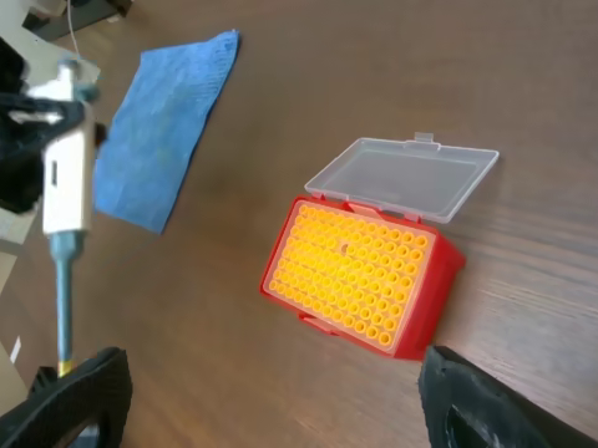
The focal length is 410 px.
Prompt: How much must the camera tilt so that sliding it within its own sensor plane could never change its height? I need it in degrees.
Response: 41 deg

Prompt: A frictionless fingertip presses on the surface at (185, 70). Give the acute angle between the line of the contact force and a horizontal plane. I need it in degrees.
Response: 90 deg

